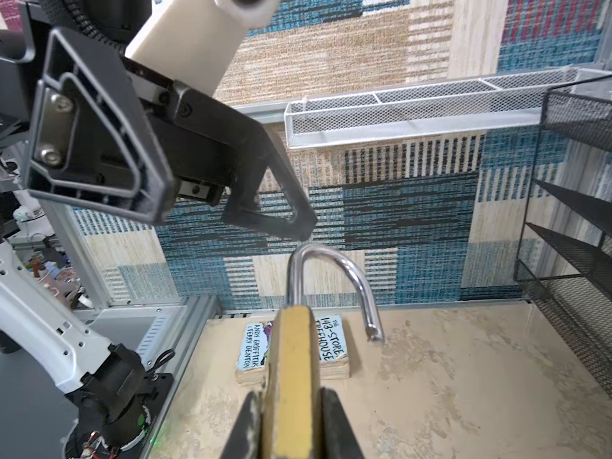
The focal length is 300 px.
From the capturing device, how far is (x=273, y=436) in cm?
6.6

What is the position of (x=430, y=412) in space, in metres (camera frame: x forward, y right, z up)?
(0.449, 0.182, -0.254)

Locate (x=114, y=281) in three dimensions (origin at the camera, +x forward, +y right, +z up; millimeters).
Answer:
(740, -487, -125)

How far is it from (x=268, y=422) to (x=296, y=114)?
1.533 feet

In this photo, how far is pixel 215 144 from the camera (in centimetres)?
18.3

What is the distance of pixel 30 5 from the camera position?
0.164 meters

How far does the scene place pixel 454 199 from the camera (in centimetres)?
60.7

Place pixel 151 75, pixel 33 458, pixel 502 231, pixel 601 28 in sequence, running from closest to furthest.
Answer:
1. pixel 151 75
2. pixel 33 458
3. pixel 601 28
4. pixel 502 231

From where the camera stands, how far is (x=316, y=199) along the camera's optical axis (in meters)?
0.621

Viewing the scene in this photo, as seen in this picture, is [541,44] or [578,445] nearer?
[578,445]

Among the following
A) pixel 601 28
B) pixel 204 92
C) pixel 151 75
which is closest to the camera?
pixel 151 75

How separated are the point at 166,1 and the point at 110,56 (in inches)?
1.60

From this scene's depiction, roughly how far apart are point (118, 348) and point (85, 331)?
0.179ft

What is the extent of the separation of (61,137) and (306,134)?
0.396 m

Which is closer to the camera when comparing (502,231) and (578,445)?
(578,445)

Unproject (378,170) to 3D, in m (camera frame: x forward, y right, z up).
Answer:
(0.591, 0.136, 0.105)

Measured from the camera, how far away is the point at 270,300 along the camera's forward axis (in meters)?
0.737

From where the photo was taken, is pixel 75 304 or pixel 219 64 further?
pixel 75 304

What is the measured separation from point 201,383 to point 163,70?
51.8cm

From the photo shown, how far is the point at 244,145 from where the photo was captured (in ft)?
0.613

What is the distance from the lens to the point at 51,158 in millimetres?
118

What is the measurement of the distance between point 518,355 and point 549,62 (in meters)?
0.444

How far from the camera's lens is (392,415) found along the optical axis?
45.1 centimetres
